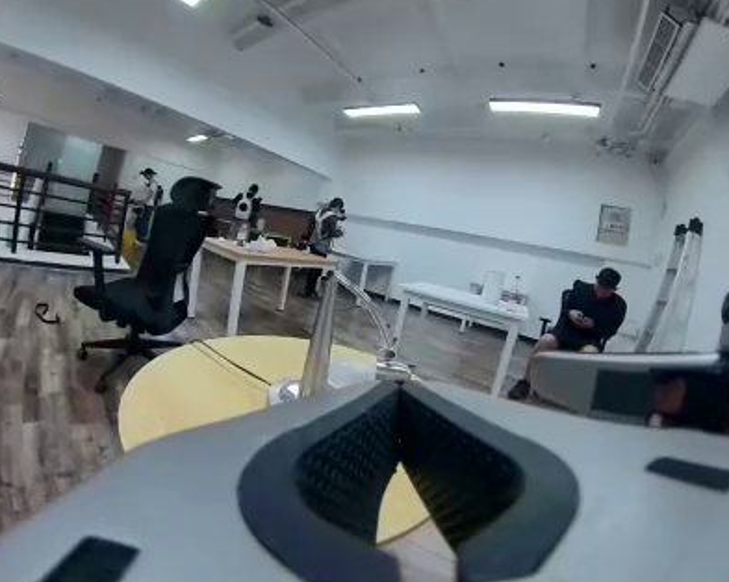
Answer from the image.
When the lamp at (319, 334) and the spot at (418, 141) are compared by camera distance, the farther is the spot at (418, 141).
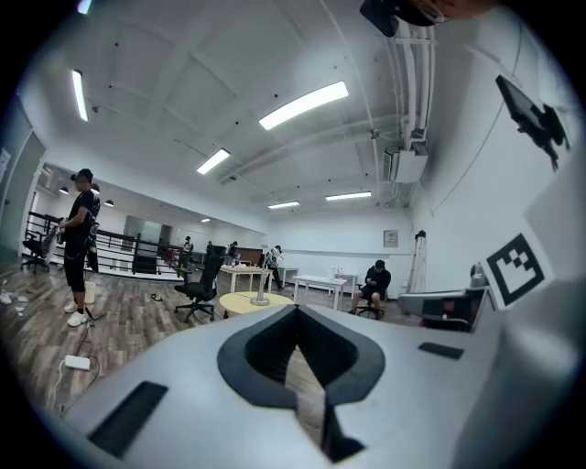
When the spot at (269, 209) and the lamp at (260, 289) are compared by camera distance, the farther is the spot at (269, 209).
